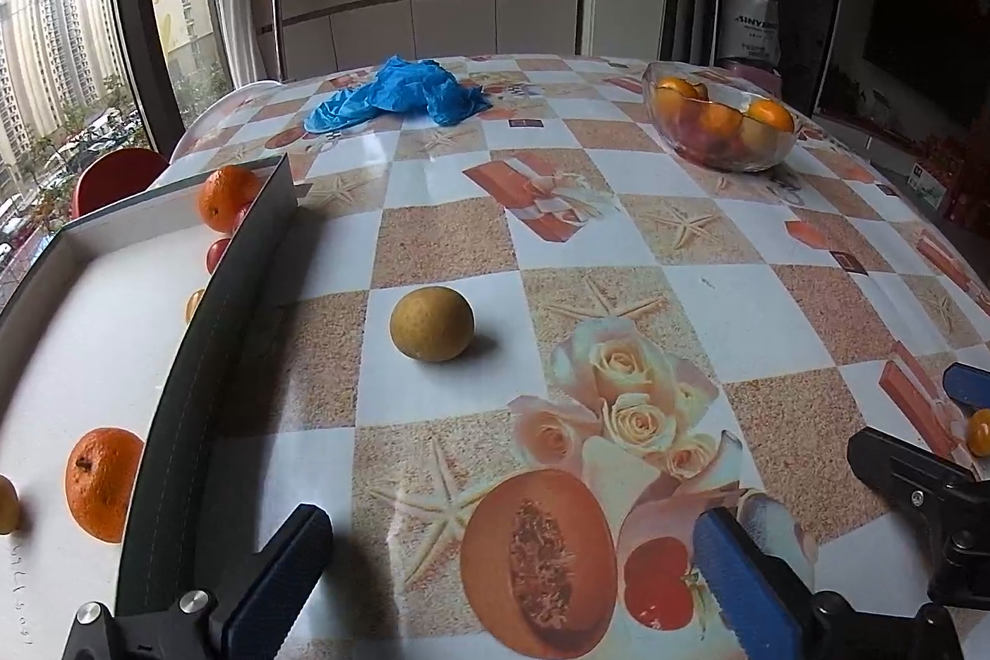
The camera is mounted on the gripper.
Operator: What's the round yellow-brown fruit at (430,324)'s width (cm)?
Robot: 2.7 cm
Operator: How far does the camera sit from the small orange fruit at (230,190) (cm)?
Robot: 17.8 cm
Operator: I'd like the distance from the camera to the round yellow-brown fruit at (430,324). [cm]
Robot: 13.2 cm
